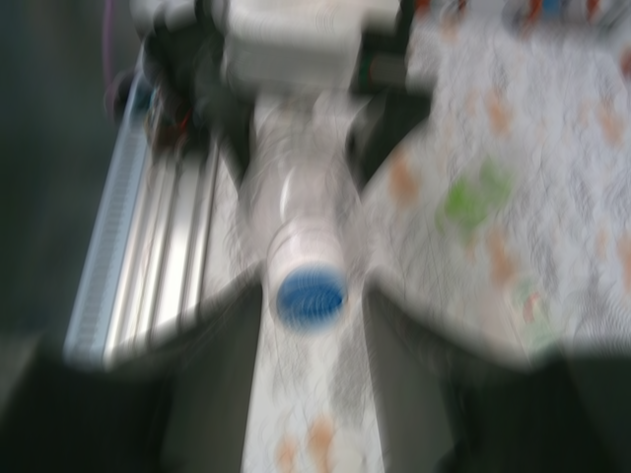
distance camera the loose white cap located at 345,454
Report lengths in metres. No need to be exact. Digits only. 0.39
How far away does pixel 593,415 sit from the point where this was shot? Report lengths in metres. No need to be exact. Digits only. 0.03
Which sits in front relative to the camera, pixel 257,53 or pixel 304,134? pixel 257,53
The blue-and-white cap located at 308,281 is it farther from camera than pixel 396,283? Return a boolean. False
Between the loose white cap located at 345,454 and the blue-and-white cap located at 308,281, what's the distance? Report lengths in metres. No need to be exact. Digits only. 0.33
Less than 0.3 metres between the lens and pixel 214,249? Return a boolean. False
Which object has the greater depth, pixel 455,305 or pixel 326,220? pixel 455,305
